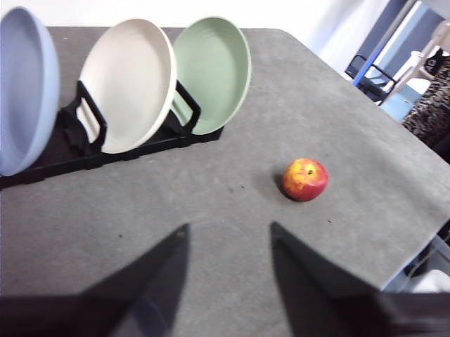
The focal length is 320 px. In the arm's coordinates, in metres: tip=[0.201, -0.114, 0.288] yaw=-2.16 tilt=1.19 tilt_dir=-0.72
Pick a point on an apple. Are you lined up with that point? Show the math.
Apple: at (305, 177)
Going straight down, the gripper lands: below the image
Offset right in the image ≈ 0.203 m
Offset up in the image ≈ 0.309 m
Image right, in the arm's axes = (cos(yaw), sin(yaw)) = (cos(-2.16), sin(-2.16)) = (-0.556, -0.831)
Image up, in the arm's axes = (-sin(yaw), cos(yaw)) = (0.831, -0.556)
Move = offset right × image right + offset up × image up = 0.203 × (-0.556, -0.831) + 0.309 × (0.831, -0.556) = (0.144, -0.340) m
Goal = tip + move = (0.201, -0.114) + (0.144, -0.340) = (0.345, -0.454) m
Length of the move = √(0.144² + (-0.340)²) = 0.369 m
Lined up (within 0.02 m)? 0.369 ≥ 0.02, so no
